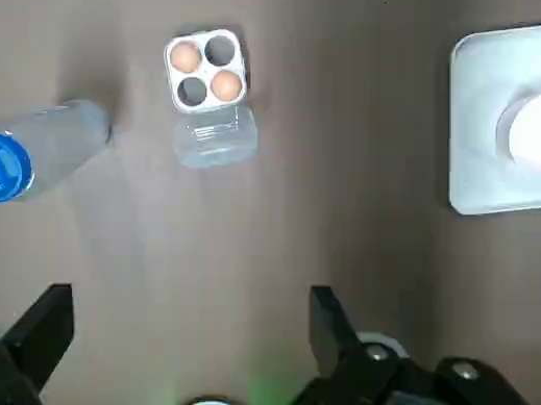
What's the egg box at (205, 67)'s width? In centimetres, please. Answer in JSON. Answer: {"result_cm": 10.6}
Along the viewing direction, how far away is the egg box at (205, 67)? In centimetres, please. Answer in JSON. Answer: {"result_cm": 55.0}
How far is it from the egg box at (205, 67) over to the bottle at (18, 157)? In centimetres, please. Answer in JSON. Answer: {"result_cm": 27.9}
